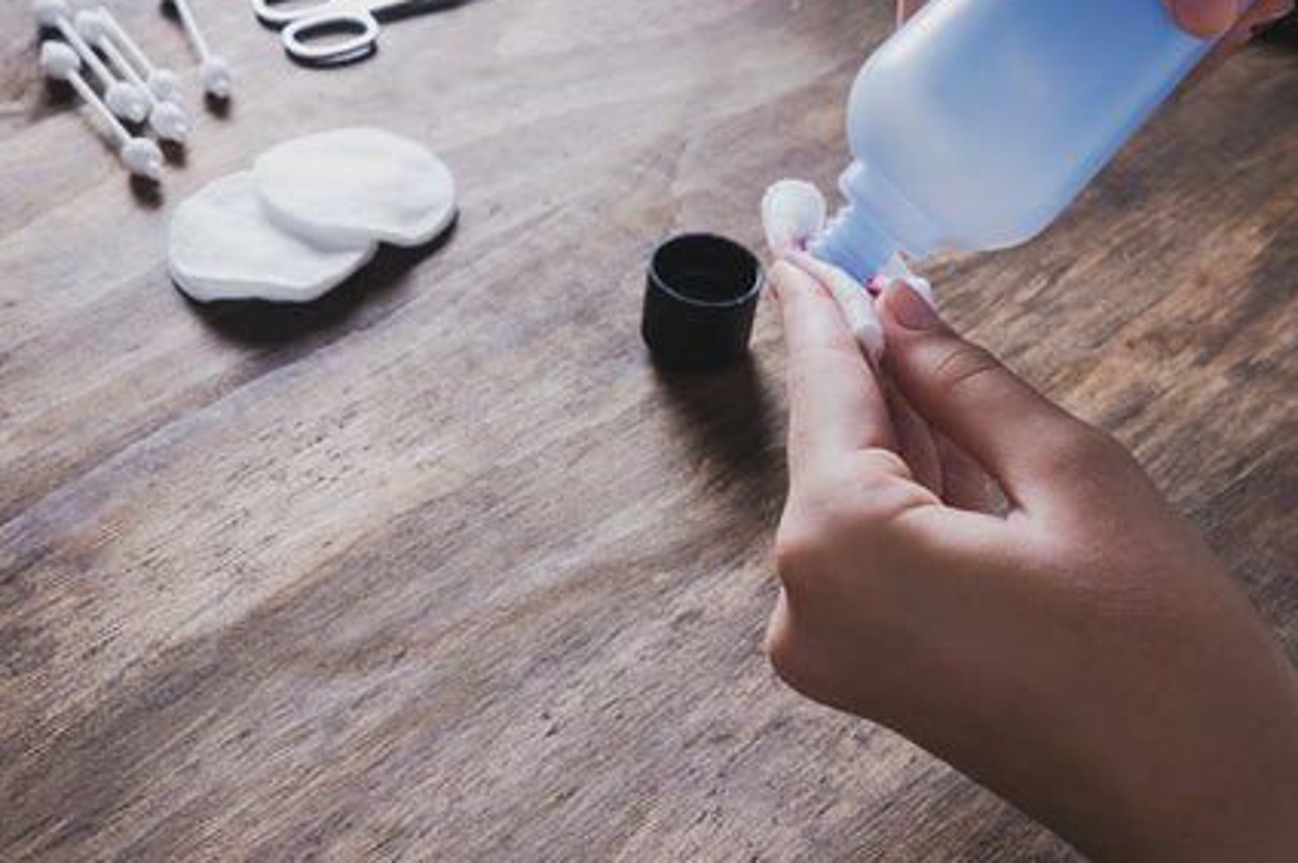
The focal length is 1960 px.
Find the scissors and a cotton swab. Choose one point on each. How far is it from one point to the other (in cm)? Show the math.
Scissors: at (356, 10), depth ≈ 66.0 cm
Cotton swab: at (120, 136), depth ≈ 60.5 cm
Gap in the image plane ≈ 8.2 cm
Depth gap = 66.0 - 60.5 = 5.5 cm
Straight-line distance = sqrt(gap in the image plane^2 + depth gap^2) = sqrt(8.2^2 + 5.5^2) = 9.9 cm
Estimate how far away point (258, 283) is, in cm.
55.0
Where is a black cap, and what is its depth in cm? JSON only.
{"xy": [699, 301], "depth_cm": 53.0}
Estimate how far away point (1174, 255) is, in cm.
58.1
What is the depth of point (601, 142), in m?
0.61
